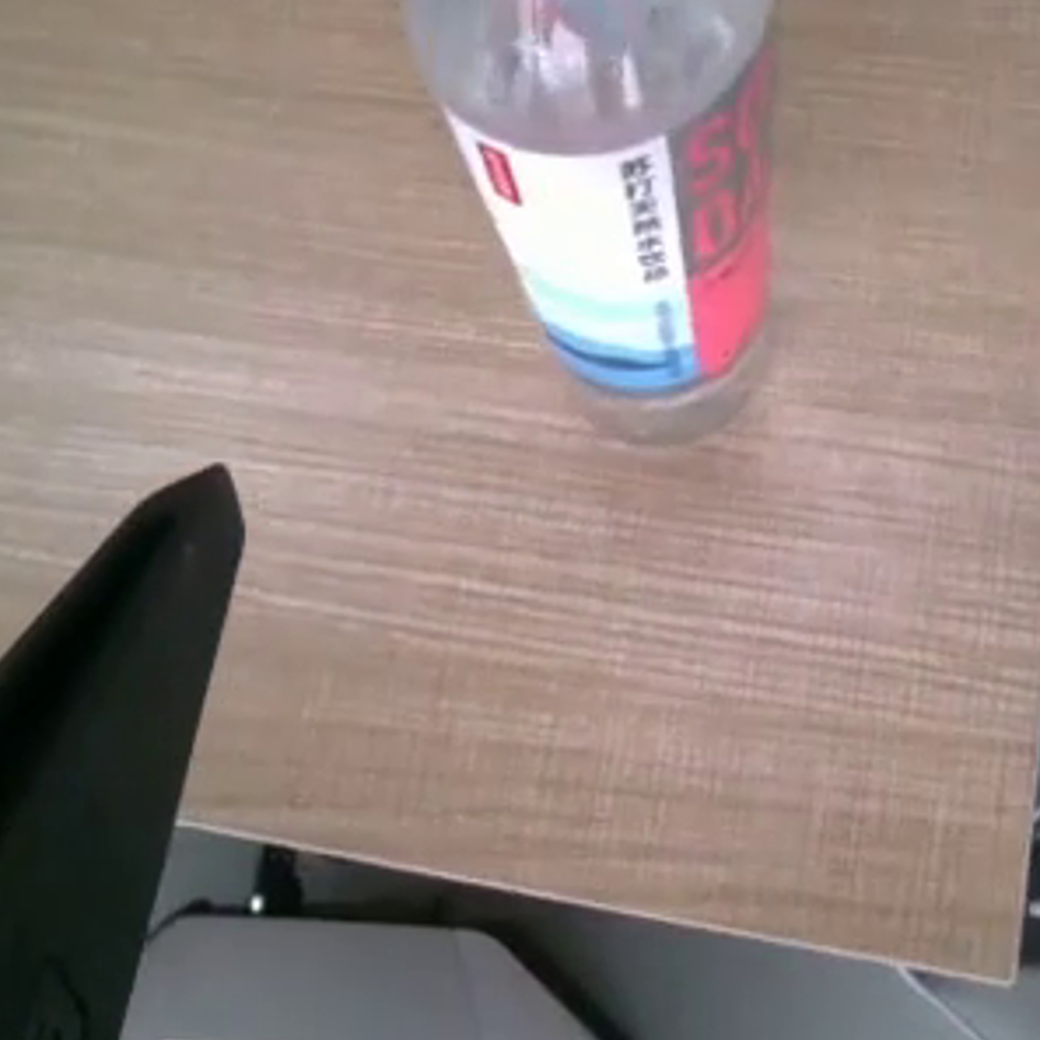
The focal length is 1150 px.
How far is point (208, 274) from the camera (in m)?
0.353
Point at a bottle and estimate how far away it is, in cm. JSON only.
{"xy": [614, 176], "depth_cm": 18.4}
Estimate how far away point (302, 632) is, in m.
0.323
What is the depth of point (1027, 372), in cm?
31.5
